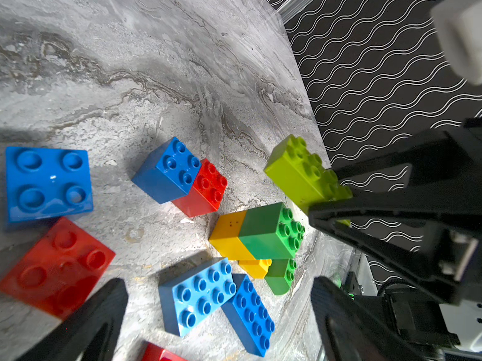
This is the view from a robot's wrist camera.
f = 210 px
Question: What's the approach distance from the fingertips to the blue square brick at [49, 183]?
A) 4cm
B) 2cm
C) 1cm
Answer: B

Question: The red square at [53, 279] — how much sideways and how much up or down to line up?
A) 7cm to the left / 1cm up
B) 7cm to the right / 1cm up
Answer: A

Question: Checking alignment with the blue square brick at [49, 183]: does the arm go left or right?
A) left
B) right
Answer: A

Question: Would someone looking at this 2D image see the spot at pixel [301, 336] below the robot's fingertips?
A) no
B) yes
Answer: B

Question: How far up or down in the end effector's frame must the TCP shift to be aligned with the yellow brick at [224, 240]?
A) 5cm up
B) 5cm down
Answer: B

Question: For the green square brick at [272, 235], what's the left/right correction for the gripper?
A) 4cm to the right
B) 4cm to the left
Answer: A

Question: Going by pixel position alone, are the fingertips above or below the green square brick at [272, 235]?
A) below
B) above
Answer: A

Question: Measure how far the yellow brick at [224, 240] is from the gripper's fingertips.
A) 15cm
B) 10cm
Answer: B

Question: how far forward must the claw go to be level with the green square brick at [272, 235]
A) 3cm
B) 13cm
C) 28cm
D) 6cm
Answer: D

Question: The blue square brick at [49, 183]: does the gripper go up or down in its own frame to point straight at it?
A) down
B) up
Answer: B

